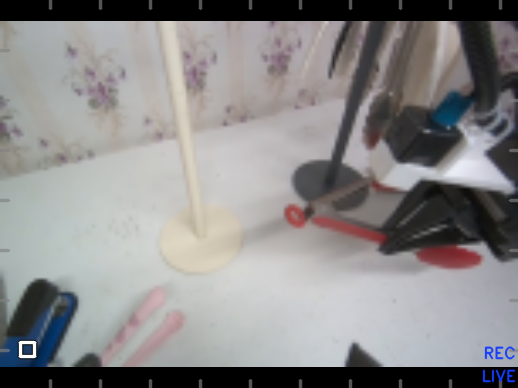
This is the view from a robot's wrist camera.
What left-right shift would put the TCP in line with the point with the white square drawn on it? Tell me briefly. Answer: About 22.0 centimeters to the left, I think.
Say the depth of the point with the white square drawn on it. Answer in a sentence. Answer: Its depth is about 27.8 centimeters.
